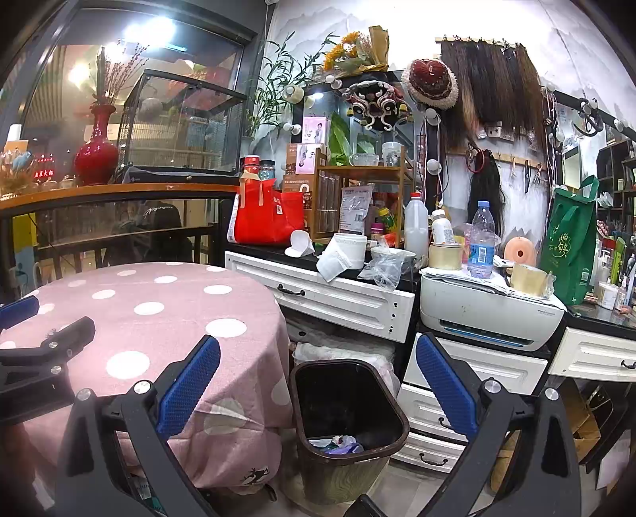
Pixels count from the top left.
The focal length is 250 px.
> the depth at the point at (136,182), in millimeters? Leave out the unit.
650
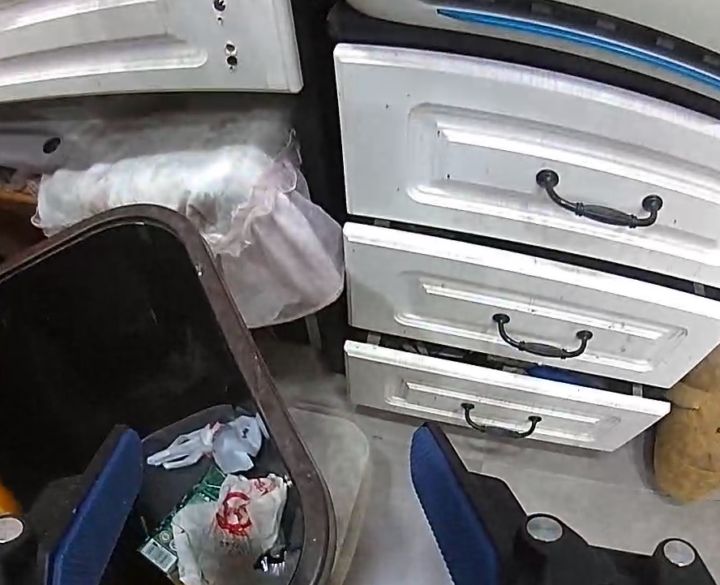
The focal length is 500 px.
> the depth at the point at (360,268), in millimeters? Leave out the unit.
487
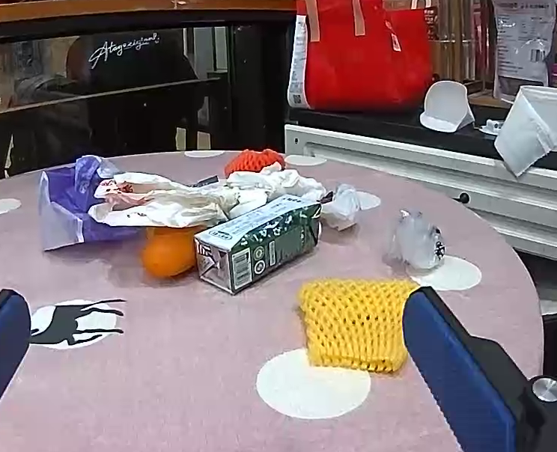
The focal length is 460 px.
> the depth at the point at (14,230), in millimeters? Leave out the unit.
486
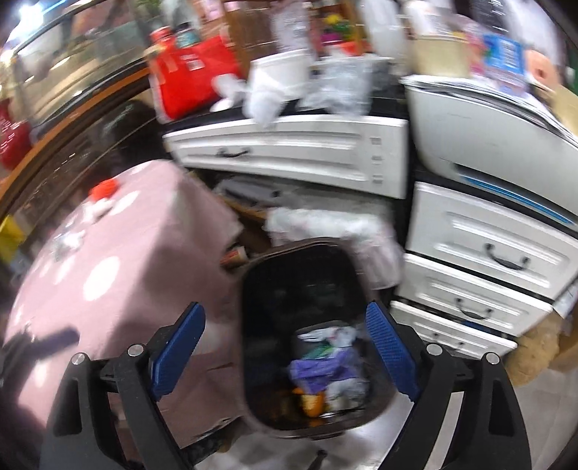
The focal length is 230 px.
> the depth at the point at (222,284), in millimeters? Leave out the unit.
343
